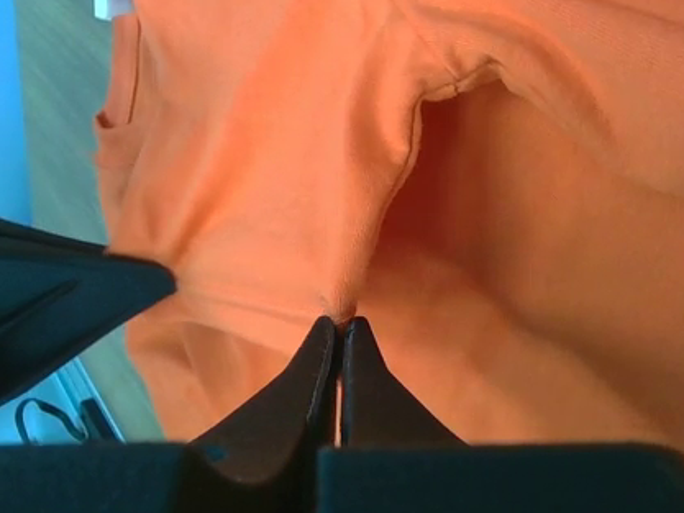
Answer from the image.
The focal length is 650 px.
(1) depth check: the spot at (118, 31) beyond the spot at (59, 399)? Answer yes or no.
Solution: No
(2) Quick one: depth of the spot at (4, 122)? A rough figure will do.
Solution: Approximately 56 cm
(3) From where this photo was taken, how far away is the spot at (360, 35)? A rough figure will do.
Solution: Approximately 16 cm
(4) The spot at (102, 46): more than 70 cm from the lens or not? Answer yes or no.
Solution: No
